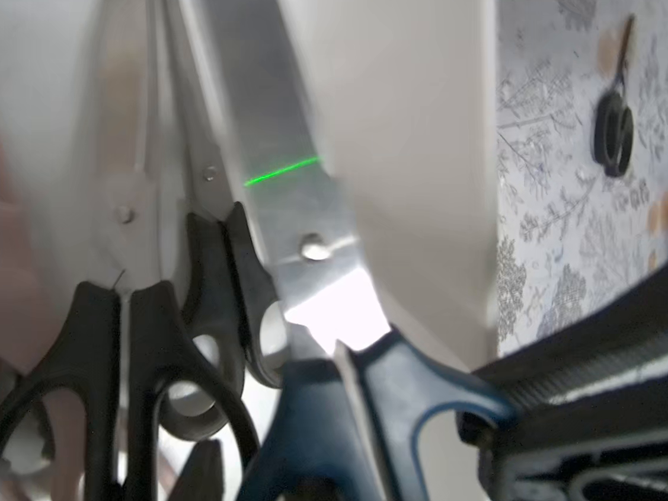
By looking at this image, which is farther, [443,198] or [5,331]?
[443,198]

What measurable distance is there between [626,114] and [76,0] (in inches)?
16.43

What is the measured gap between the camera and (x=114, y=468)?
76 mm

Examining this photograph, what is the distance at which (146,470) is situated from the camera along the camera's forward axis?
0.076 metres

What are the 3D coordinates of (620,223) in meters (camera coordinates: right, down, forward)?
(0.241, -0.024, 0.412)

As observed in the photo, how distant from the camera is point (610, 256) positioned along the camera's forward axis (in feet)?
1.331

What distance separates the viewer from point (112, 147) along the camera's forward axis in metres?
0.100

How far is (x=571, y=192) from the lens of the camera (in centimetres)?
33.3

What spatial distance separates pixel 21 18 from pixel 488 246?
133 millimetres

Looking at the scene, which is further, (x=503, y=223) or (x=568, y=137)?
(x=568, y=137)

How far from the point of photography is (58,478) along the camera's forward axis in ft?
0.306

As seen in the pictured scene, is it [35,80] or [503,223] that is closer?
[35,80]

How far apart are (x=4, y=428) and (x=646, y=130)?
521 millimetres

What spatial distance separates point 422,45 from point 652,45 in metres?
0.415

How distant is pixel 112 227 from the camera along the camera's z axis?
0.101 m

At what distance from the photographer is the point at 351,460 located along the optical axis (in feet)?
0.240

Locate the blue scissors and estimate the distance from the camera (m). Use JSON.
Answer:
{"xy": [317, 424], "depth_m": 0.072}

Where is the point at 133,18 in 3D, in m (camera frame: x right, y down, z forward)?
(-0.056, -0.061, 0.100)
